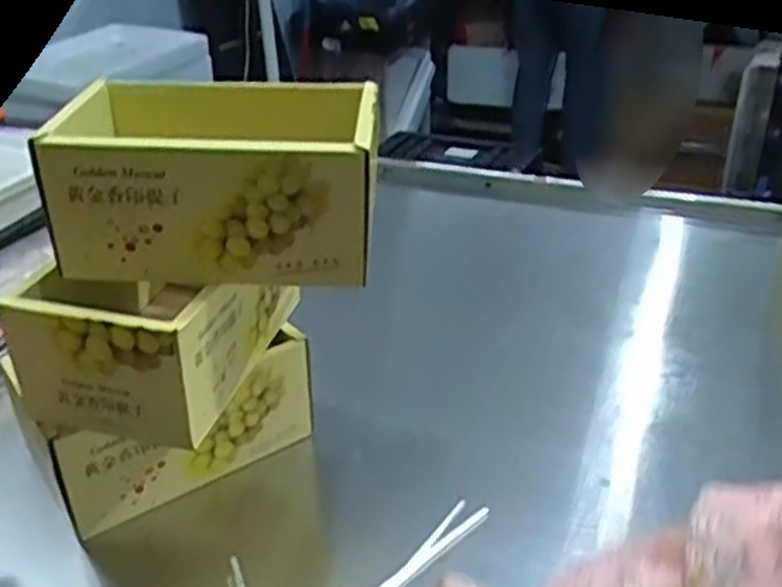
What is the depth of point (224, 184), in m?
0.560
